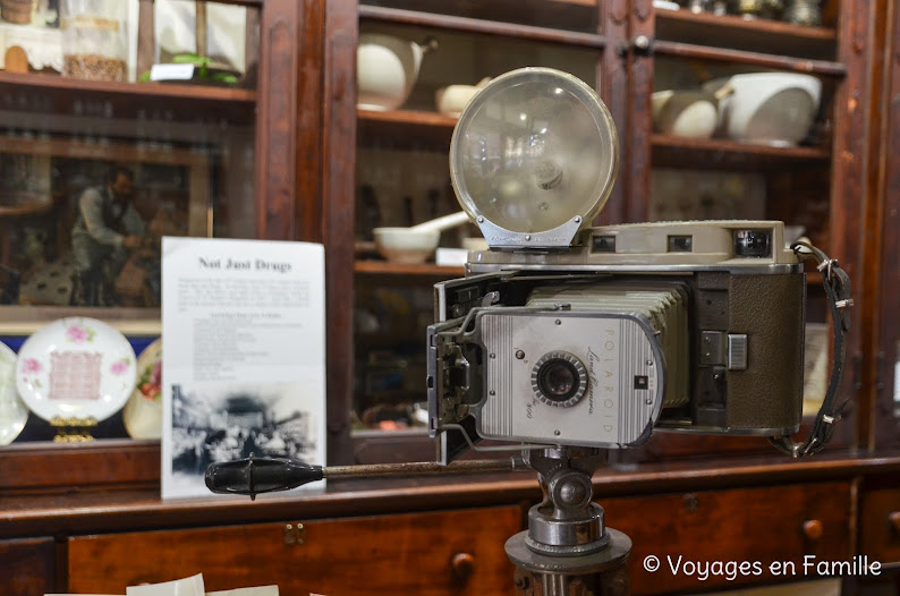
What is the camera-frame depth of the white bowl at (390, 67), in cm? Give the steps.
Edge pixels: (385, 35), (385, 111)
Physical size parallel to the image plane ≈ 13.9 cm
Size in the image = 111 − 35 = 76 px
Focal length ≈ 760 px
Distance = focal length × physical size / size in the image = 760 × 13.9 / 76 = 139.0 cm
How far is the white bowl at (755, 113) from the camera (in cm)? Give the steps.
Edge pixels: (702, 87), (822, 86)
Physical size parallel to the image plane ≈ 25.2 cm
Size in the image = √((822 − 702)² + (87 − 86)²) = 120 px
Distance = focal length × physical size / size in the image = 760 × 25.2 / 120 = 159.6 cm
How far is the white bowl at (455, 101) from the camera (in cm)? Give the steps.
Edge pixels: (437, 91), (479, 90)
Physical size parallel to the image plane ≈ 7.9 cm
Size in the image = √((479 − 437)² + (91 − 90)²) = 42 px
Distance = focal length × physical size / size in the image = 760 × 7.9 / 42 = 143.0 cm
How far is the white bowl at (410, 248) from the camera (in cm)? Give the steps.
Edge pixels: (373, 234), (439, 239)
Physical size parallel to the image plane ≈ 12.6 cm
Size in the image = √((439 − 373)² + (239 − 234)²) = 66 px
Distance = focal length × physical size / size in the image = 760 × 12.6 / 66 = 145.1 cm
